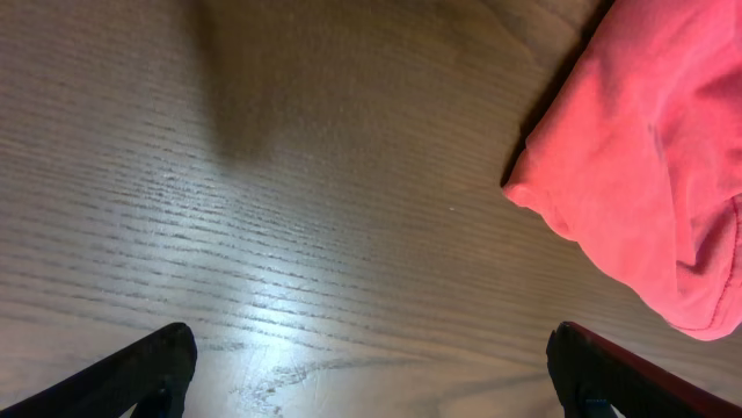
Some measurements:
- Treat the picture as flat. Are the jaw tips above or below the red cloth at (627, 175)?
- below
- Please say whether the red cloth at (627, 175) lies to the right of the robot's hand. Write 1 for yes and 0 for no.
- 1
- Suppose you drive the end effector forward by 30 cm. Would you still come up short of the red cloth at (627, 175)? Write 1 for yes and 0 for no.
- 0
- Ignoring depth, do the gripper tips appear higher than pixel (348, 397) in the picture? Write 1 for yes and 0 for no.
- 1
